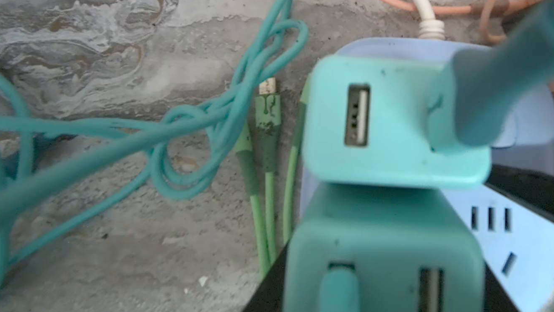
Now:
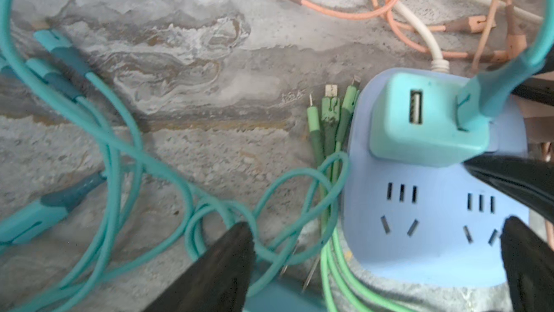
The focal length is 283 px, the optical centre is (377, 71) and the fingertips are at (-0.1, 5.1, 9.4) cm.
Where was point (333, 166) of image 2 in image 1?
[277, 185]
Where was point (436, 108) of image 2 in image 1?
[394, 115]
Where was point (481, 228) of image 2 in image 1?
[492, 254]
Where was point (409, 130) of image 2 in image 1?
[345, 159]
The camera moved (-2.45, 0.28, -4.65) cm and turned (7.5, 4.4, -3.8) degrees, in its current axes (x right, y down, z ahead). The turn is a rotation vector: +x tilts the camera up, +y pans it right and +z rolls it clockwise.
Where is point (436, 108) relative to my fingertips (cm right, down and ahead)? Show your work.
Same point in image 1: (394, 115)
Lens distortion: small
Corrected for the turn = (394, 115) rotated by (-7.5, -4.4, 3.8) degrees = (368, 154)
Shift in x = 368 - 436 = -68 px
Pixels from centre = 368 - 377 = -9 px
Depth = (focal length * move right - pixels from centre * move ahead) / shift = (283 * (-2.45) - (-9) * (-4.65)) / (-68) = (-693.35 - 41.85) / (-68) = -735.2 / (-68) = 10.8 cm
Right of the camera = (x - centre x) * depth / focal length = (436 - 377) * 10.8 / 283 = 2.3 cm
Down from the camera = (y - centre y) * depth / focal length = (108 - 71) * 10.8 / 283 = 1.4 cm
Offset = (right, down, depth) - fingertips = (2.3, 1.4, 10.8) - (-0.1, 5.1, 9.4) = (2.4, -3.7, 1.4) cm
Is that point where the fingertips would close? no
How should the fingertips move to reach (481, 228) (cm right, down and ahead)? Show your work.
Same point in image 1: (492, 254)
Lens distortion: small
Corrected for the turn = (492, 254) rotated by (-7.5, -4.4, 3.8) degrees = (463, 313)
Shift in y = 313 - 228 = 85 px
Pixels from centre = 313 - 71 = 242 px
Depth = (focal length * move down - pixels from centre * move ahead) / shift = (283 * 0.28 - 242 * (-4.65)) / 85 = (79.24 - (-1125.3)) / 85 = 1204.54 / 85 = 14.2 cm
Right of the camera: about 5.2 cm
Down from the camera: about 7.4 cm
Offset = (right, down, depth) - fingertips = (5.2, 7.4, 14.2) - (-0.1, 5.1, 9.4) = (5.3, 2.3, 4.8) cm
Is that point where the fingertips would close? no
